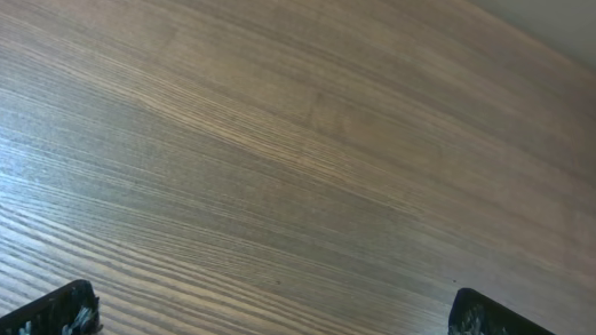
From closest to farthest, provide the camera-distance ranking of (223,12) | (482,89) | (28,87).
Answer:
(28,87), (223,12), (482,89)

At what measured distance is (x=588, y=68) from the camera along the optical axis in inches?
25.59

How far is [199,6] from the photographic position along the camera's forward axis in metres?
0.401

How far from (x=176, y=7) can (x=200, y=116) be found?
0.130m

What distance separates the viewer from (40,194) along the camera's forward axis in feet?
0.920

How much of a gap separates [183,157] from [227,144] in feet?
0.143

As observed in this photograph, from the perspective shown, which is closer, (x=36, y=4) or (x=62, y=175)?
(x=62, y=175)

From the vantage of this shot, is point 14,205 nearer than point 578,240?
Yes

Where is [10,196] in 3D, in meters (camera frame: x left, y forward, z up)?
(0.222, 0.273, -0.022)

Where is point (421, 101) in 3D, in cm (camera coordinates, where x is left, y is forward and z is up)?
(-15.4, 47.5, 8.3)

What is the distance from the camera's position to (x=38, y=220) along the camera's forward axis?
27.4cm

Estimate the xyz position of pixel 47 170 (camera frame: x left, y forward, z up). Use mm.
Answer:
(203, 288, -3)

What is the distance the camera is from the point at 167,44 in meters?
0.369

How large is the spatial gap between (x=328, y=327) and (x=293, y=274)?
56mm

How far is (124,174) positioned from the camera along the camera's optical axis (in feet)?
1.017

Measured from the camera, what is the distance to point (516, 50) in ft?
1.936

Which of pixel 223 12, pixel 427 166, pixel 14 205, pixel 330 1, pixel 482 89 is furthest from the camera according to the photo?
pixel 482 89

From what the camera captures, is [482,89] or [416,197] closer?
[416,197]

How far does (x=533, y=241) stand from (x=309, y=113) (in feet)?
1.039

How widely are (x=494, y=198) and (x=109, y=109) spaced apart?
17.35 inches

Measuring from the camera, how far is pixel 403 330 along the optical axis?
0.356 metres

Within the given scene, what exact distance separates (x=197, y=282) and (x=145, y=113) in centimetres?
16.0

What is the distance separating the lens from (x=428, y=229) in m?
0.409
